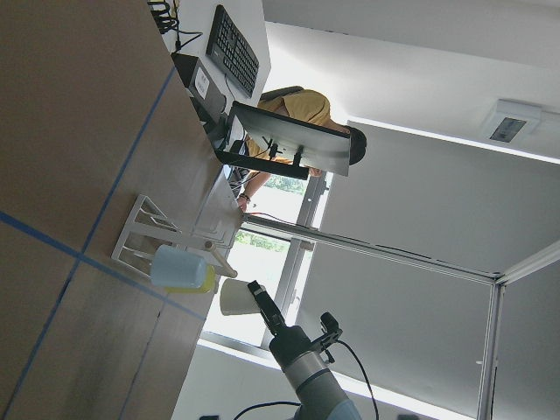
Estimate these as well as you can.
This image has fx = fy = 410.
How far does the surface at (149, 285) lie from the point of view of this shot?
0.92 metres

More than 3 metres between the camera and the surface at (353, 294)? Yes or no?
no

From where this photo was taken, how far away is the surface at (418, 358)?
2.40 metres

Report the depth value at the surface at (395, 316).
2.48 metres

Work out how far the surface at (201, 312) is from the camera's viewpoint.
1.33 metres

